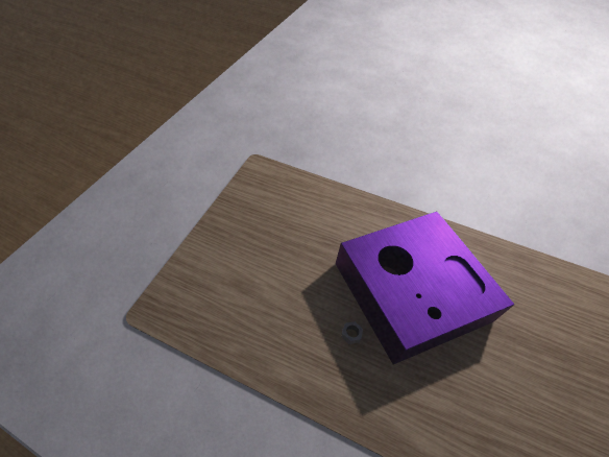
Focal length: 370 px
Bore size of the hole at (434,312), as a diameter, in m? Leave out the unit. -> 0.01
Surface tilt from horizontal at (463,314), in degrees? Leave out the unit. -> 0
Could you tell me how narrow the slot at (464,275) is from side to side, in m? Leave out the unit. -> 0.02
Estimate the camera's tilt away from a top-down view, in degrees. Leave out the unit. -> 38
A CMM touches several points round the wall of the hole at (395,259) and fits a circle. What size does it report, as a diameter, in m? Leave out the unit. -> 0.03
